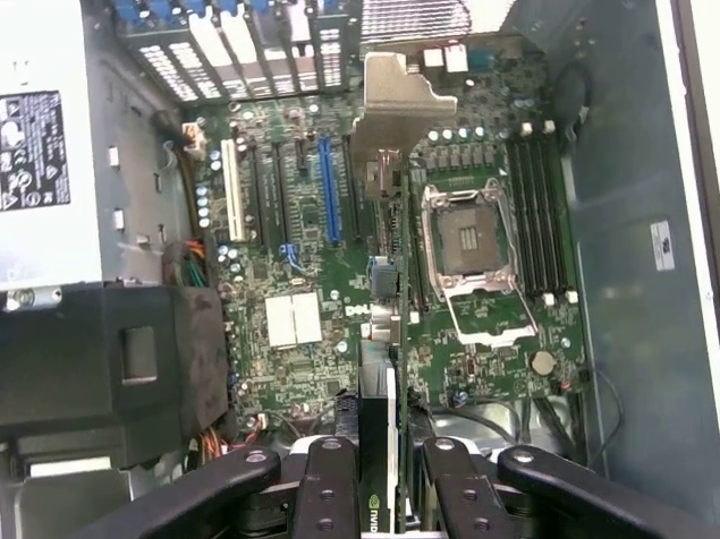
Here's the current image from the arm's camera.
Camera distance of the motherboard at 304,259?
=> 385 mm
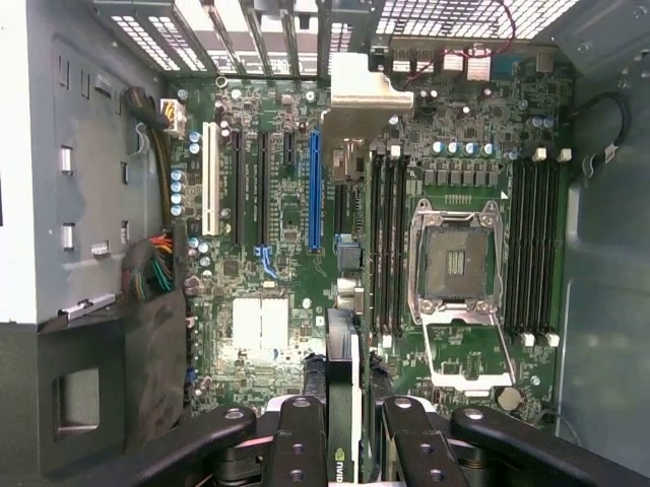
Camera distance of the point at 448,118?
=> 318 mm
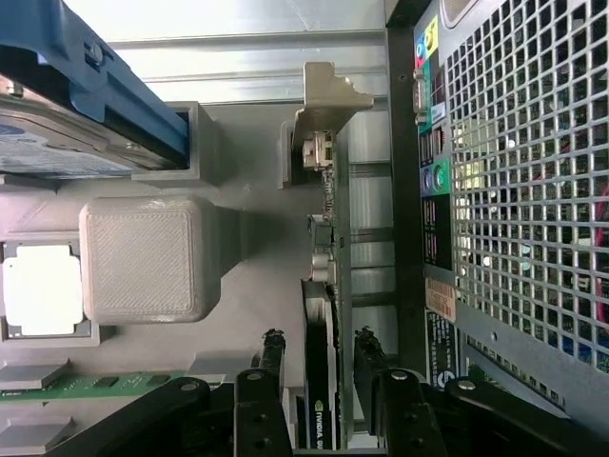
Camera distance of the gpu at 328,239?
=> 152 mm
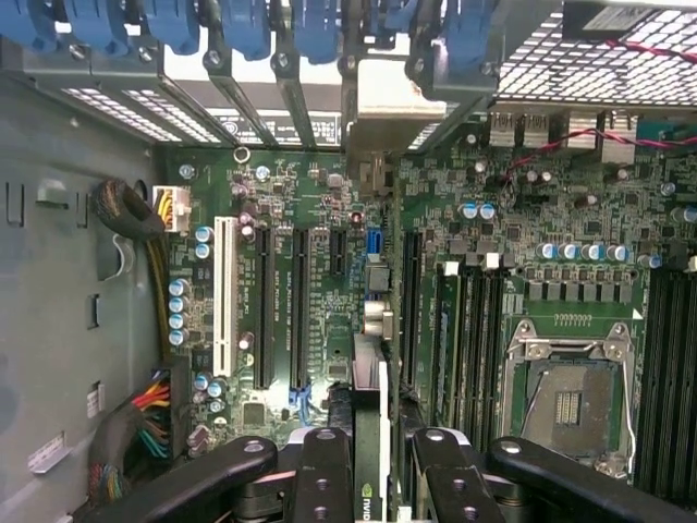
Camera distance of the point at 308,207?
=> 238 mm
